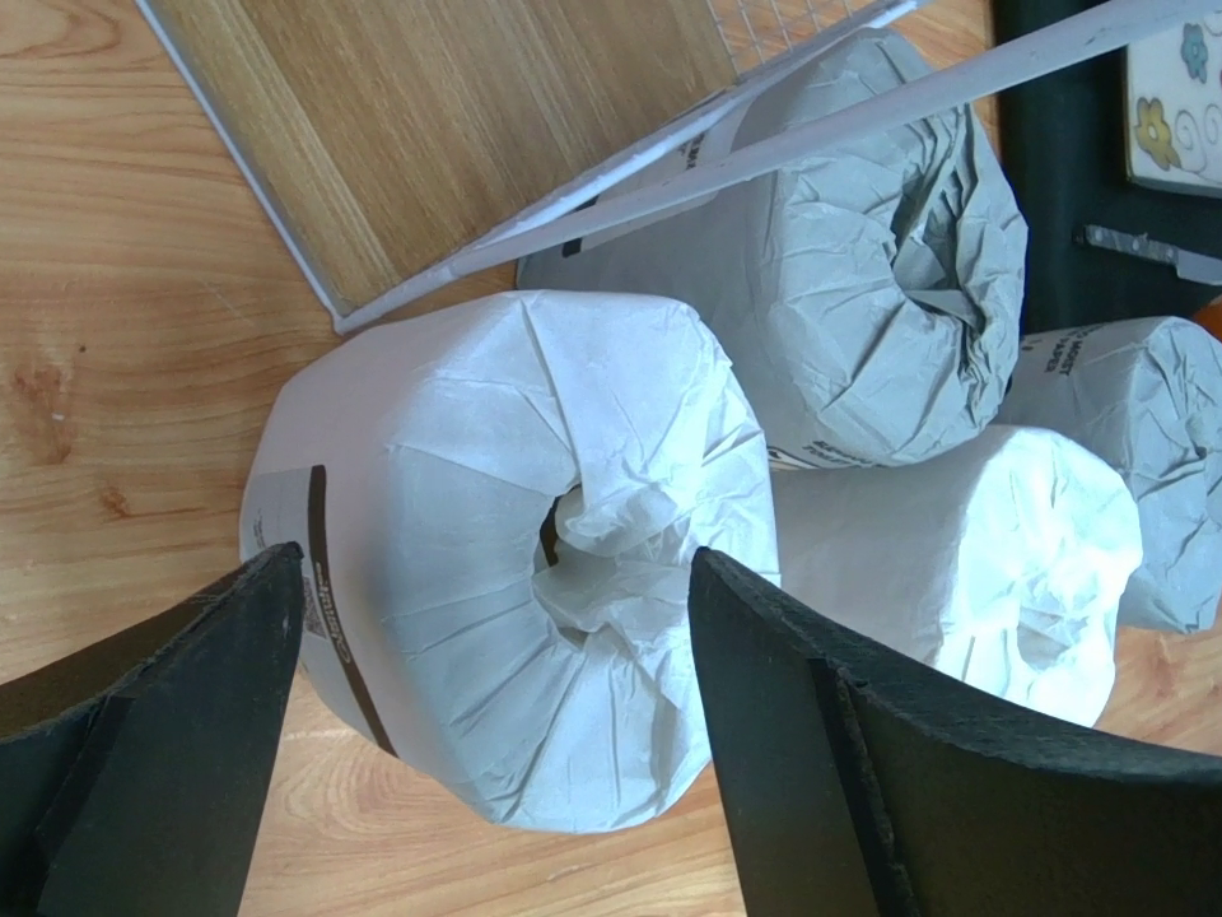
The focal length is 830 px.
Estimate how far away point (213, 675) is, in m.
0.102
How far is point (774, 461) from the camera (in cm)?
23.6
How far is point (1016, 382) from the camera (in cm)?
30.2
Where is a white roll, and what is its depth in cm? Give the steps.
Position in the image: (507, 409)
Edge pixels: (509, 294), (509, 823)
Span in pixels = 823 - 294 = 529 px
True span ~ 9.6 cm
Distance = focal length * true span / span in pixels = 830 * 9.6 / 529 = 15.1 cm
